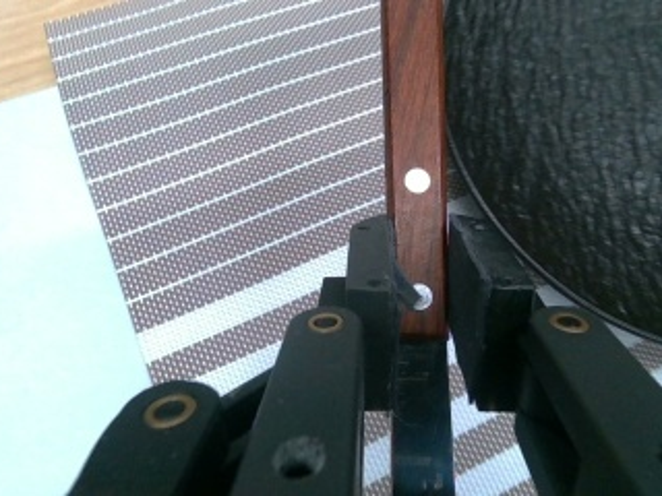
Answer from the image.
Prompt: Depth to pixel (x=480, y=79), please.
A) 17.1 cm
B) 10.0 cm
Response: A) 17.1 cm

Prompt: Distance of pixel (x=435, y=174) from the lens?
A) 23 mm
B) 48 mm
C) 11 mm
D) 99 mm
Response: D) 99 mm

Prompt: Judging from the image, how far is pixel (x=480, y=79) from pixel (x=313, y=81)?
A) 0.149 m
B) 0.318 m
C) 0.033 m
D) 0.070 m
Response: D) 0.070 m

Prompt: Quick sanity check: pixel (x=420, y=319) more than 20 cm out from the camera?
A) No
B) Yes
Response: A) No

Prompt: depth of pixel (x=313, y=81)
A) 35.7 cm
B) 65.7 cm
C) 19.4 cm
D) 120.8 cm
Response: C) 19.4 cm

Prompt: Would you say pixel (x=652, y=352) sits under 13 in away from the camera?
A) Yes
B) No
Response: A) Yes

